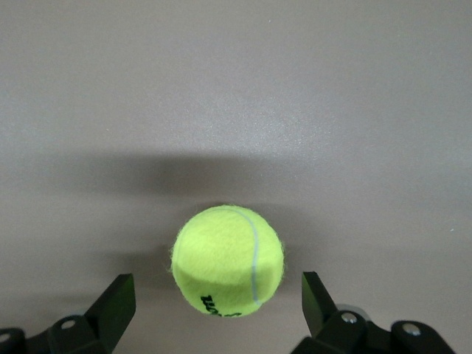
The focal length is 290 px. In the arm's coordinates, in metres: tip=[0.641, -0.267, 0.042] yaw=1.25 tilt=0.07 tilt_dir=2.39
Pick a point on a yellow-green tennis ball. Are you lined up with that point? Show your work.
Yellow-green tennis ball: at (226, 251)
Spot straight below the gripper: (218, 282)
Gap right in the picture ≈ 0.005 m
Gap up in the picture ≈ 0.021 m
Picture right, in the arm's axes = (cos(yaw), sin(yaw)) = (cos(1.25), sin(1.25)) = (0.315, 0.949)
Picture up, in the arm's axes = (-sin(yaw), cos(yaw)) = (-0.949, 0.315)
Move = gap right × picture right + gap up × picture up = 0.005 × (0.315, 0.949) + 0.021 × (-0.949, 0.315) = (-0.018, 0.011) m
Target = tip + move = (0.641, -0.267) + (-0.018, 0.011) = (0.623, -0.256) m
Length of the move = √((-0.018)² + 0.011²) = 0.021 m
Lined up (within 0.02 m)? 0.021 ≥ 0.02, so no
